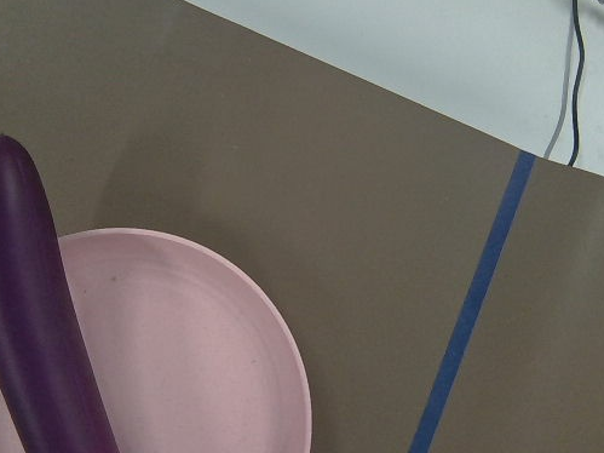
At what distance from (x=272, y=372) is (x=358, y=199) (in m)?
0.113

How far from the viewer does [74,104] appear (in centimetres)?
33.4

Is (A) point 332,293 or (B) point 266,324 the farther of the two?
(A) point 332,293

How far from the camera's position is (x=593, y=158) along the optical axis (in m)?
0.466

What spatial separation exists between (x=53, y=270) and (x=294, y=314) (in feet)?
0.436

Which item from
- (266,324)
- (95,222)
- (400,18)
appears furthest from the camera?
(400,18)

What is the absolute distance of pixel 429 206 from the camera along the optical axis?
341 millimetres

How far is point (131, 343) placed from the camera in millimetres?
313

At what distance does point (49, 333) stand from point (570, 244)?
0.967 feet

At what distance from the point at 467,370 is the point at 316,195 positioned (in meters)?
0.135

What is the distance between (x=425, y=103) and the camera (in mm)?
458

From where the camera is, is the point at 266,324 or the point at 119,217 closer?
the point at 266,324

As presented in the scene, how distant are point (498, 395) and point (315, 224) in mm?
146

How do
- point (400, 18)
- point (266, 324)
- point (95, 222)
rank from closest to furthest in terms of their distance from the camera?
point (266, 324) < point (95, 222) < point (400, 18)

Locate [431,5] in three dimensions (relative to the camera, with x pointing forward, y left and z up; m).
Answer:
(0.472, -0.109, 0.186)

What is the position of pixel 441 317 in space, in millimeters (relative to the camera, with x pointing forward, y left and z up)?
(332, -82, -54)

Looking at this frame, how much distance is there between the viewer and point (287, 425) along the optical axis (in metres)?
0.302

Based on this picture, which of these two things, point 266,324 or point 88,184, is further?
point 88,184

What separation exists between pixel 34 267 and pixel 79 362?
5.0 centimetres

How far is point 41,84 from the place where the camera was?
13.16 inches

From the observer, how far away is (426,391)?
1.070ft

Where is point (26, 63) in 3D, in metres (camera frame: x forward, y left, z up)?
(0.335, 0.166, 0.098)

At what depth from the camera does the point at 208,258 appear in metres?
0.301
